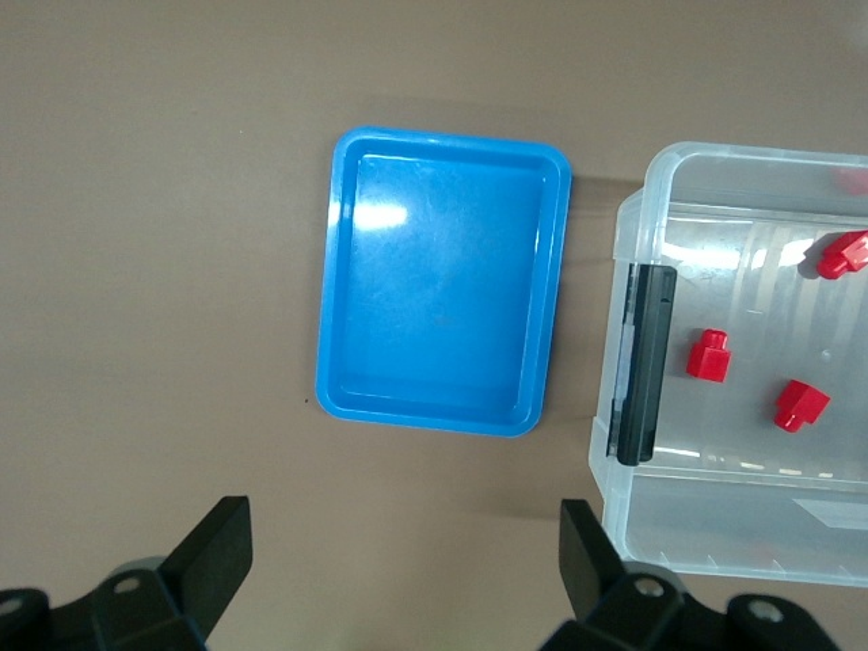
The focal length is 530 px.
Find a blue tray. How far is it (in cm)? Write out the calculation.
Position in the image: (444, 240)
Edges: (424, 426), (455, 136)
Apparent size = sqrt((455 - 424)^2 + (426 - 136)^2) = 292 px
Real size ≈ 33.0 cm
Distance = focal length * real size / apparent size = 530 * 33.0 / 292 = 59.9 cm
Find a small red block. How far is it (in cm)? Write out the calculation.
Position in the image: (845, 257)
Edges: (842, 235), (842, 274)
Apparent size = 274 - 235 = 39 px
Real size ≈ 4.5 cm
Distance = focal length * real size / apparent size = 530 * 4.5 / 39 = 61.2 cm
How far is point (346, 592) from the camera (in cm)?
67.6
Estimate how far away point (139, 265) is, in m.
0.624
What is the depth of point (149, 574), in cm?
11.3
